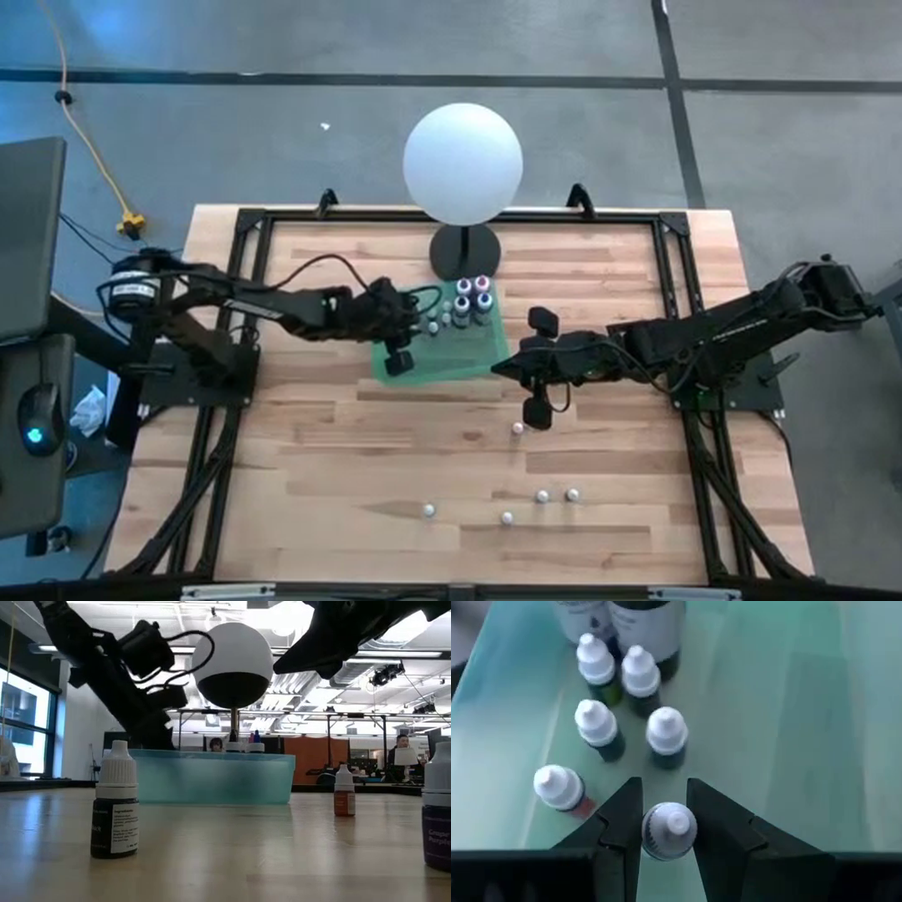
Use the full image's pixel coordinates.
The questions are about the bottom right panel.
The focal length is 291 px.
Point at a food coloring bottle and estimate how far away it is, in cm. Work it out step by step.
Location: (668, 832)
Edge pixels: (669, 801), (669, 860)
Size in the image = 860 - 801 = 59 px
Physical size ~ 1.6 cm
Depth = focal length * physical size / size in the image = 291 * 1.6 / 59 = 7.9 cm
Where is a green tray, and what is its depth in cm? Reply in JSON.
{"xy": [776, 714], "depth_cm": 16.1}
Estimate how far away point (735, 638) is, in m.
0.183
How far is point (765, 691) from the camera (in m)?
0.167
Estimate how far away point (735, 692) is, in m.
0.169
